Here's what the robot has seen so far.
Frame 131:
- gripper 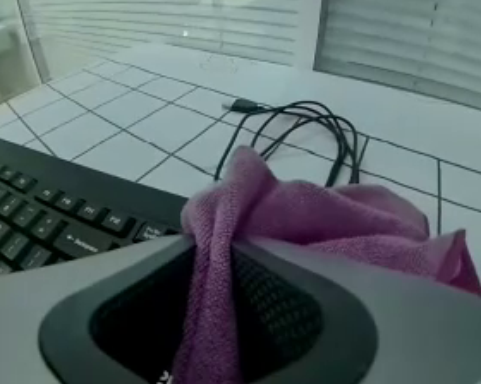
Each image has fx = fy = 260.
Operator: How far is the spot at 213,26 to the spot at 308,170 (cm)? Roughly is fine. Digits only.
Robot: 35
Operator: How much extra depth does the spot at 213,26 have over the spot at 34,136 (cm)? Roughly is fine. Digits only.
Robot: 17
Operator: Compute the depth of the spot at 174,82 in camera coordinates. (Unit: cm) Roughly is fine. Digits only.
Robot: 32
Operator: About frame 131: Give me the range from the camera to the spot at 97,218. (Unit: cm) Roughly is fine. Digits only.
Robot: 14
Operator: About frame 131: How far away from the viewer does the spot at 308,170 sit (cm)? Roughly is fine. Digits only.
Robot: 21
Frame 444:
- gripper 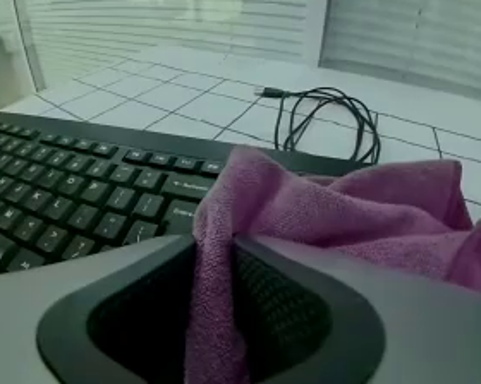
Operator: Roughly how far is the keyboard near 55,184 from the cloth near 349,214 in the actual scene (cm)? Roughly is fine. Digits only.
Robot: 17
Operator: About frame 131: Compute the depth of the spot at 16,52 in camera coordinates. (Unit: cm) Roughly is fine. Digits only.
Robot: 86
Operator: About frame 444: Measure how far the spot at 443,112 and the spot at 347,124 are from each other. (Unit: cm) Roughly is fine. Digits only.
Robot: 16
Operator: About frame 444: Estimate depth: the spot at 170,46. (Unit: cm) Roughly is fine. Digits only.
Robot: 47
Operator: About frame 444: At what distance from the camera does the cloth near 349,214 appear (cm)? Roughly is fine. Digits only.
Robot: 12
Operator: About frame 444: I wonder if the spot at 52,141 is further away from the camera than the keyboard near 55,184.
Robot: Yes.
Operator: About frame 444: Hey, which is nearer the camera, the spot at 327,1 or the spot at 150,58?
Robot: spot at 327,1
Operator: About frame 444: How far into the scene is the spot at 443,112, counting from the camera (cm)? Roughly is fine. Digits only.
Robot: 30
